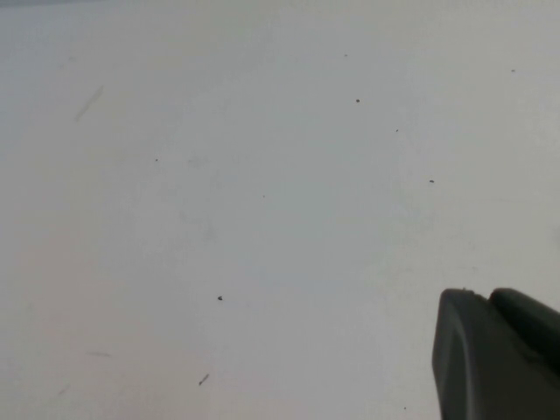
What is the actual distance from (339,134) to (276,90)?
0.245ft

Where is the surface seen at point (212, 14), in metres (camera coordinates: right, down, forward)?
(-0.061, -0.192, 0.504)

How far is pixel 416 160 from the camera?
326 mm

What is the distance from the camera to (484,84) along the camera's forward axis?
0.38 metres

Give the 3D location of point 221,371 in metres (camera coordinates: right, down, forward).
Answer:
(-0.025, 0.072, 0.246)

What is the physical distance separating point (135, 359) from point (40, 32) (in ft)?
1.27

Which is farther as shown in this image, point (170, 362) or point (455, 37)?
point (455, 37)

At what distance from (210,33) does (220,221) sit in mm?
237

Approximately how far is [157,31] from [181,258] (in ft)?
0.92

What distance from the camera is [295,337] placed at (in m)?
0.25

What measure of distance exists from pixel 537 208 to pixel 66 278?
0.26 meters

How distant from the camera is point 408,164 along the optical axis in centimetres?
32.5

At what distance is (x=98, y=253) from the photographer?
307 millimetres

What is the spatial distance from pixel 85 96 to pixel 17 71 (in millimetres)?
85

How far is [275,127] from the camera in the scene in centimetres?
36.7

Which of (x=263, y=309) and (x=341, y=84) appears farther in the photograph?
(x=341, y=84)

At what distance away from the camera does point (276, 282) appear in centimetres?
27.8

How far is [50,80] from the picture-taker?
1.452 ft

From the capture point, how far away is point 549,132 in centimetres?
32.9

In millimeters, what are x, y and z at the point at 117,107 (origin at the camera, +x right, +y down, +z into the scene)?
(-122, -84, 407)

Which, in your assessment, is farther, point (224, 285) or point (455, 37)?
point (455, 37)
